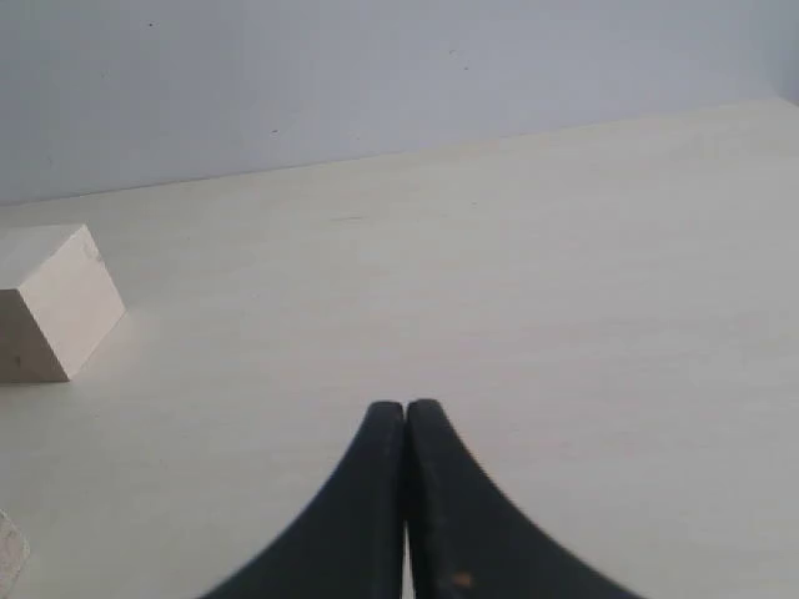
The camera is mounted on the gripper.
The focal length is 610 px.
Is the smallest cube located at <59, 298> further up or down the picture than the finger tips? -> up
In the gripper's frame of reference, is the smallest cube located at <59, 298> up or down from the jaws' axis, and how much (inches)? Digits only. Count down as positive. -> 3.4
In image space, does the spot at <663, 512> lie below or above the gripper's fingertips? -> below
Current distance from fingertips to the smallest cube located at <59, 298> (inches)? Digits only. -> 14.7
